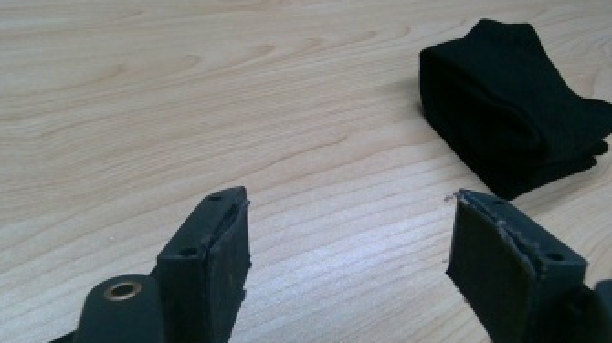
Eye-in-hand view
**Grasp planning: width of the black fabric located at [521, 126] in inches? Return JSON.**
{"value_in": 4.0}

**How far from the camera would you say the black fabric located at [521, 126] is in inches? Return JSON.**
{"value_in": 7.1}

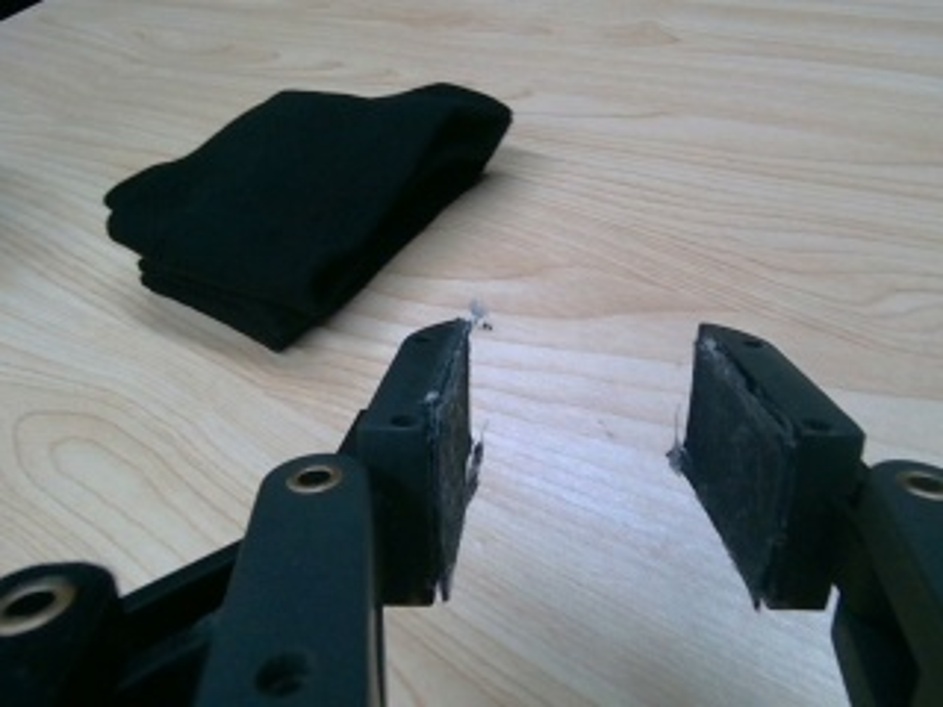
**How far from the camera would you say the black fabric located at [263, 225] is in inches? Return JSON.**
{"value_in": 8.0}

